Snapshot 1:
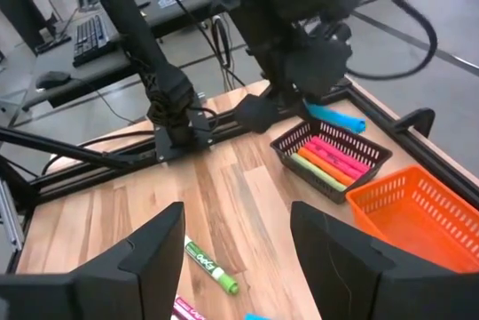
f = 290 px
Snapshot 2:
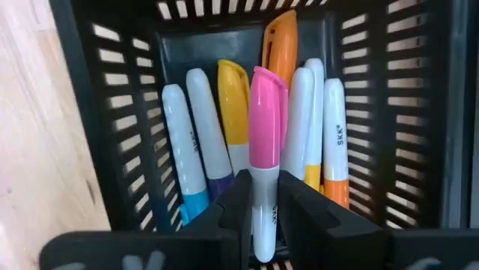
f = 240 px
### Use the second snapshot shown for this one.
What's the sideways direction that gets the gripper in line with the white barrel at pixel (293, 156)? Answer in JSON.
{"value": "right"}

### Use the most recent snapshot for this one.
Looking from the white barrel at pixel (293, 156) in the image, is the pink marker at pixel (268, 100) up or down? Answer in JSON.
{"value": "up"}

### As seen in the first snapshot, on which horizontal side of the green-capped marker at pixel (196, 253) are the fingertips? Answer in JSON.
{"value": "right"}

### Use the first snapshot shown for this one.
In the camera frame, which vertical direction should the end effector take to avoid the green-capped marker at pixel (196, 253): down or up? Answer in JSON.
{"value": "up"}

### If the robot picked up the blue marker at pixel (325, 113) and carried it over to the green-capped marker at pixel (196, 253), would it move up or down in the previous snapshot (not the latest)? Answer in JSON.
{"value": "down"}

